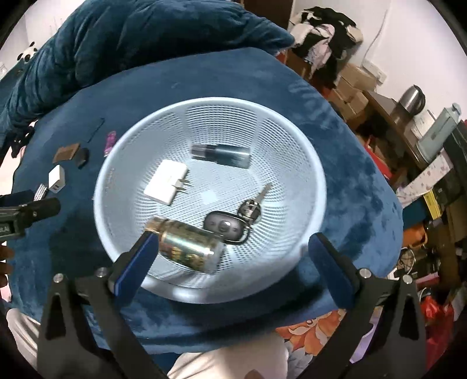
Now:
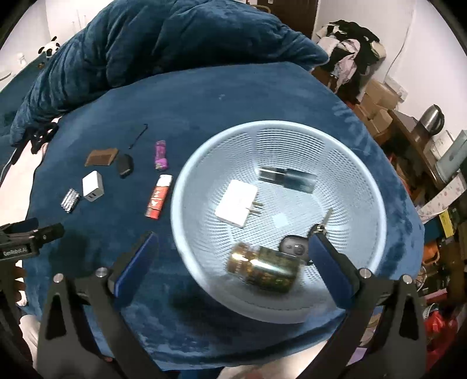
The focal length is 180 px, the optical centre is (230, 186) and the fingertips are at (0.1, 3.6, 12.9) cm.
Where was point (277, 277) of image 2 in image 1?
[186, 252]
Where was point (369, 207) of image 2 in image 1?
[307, 178]
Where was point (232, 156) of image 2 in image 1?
[163, 137]
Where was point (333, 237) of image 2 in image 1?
[270, 214]
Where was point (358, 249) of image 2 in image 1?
[295, 226]
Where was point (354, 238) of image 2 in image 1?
[292, 215]
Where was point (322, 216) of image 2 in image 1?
[258, 192]
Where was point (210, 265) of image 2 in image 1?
[129, 240]
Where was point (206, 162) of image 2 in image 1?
[134, 144]
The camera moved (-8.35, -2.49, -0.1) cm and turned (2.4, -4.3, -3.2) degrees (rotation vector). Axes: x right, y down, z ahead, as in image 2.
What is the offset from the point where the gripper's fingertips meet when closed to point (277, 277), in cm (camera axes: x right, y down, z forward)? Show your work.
Match in image 1: (186, 252)
Lens distortion: too large to triangulate
Estimated depth ≈ 16.6 cm
Right of the camera ≈ 4.9 cm
Down from the camera ≈ 9.5 cm
Offset = (right, down, depth) - fingertips = (4.9, 9.5, 16.6) - (0.1, 3.6, 12.9) = (4.8, 5.9, 3.7) cm
Between the fingers? no
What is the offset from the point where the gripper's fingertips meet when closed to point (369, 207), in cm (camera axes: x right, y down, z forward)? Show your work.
Match in image 1: (307, 178)
Lens distortion: too large to triangulate
Estimated depth ≈ 18.6 cm
Right of the camera ≈ 18.4 cm
Down from the camera ≈ 2.9 cm
Offset = (right, down, depth) - fingertips = (18.4, 2.9, 18.6) - (0.1, 3.6, 12.9) = (18.3, -0.7, 5.7) cm
Between the fingers? no
